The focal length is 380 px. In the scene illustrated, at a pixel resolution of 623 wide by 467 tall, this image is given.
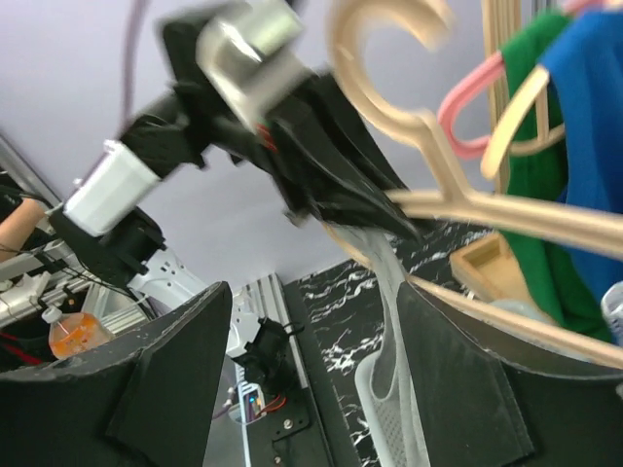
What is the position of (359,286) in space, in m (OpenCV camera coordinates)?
(0.095, 0.104, 0.814)

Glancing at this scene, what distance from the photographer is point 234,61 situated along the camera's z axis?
212mm

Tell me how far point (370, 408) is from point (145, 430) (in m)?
0.465

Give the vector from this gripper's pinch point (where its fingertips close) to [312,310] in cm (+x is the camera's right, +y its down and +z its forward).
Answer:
(-0.3, 13.5, 65.7)

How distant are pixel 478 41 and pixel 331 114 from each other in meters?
0.680

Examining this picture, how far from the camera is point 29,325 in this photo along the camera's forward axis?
1.388 m

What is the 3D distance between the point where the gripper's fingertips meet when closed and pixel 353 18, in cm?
11.9

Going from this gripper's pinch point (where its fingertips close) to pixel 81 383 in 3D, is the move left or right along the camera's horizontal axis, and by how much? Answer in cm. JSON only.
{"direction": "left", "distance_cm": 3.2}

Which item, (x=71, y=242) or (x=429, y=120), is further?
(x=71, y=242)

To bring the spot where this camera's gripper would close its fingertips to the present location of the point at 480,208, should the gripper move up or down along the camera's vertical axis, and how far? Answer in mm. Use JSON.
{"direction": "up", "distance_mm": 34}

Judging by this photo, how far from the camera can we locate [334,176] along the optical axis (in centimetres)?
24.7

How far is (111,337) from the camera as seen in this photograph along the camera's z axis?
832 millimetres

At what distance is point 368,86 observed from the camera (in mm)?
194

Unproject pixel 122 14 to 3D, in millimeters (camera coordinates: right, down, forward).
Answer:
(-310, -359, 605)

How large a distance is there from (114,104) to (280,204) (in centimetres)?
37.1

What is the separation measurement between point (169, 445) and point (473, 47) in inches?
34.51

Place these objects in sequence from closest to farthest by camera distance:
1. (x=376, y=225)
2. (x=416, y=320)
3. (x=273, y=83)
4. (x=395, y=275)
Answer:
(x=416, y=320) < (x=273, y=83) < (x=376, y=225) < (x=395, y=275)

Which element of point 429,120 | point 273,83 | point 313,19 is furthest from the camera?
point 313,19

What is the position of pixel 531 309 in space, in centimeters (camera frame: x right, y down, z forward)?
(29.6, 9.9, 51.7)

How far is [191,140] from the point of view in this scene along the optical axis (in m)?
0.321

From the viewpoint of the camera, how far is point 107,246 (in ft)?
1.565

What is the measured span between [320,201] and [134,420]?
22.2 cm

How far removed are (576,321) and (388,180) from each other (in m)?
0.422

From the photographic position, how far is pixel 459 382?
8.4 cm

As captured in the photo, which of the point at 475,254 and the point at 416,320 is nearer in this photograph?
the point at 416,320

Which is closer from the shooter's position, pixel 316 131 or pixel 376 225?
pixel 316 131

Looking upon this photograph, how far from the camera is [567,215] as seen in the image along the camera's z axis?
0.538 feet
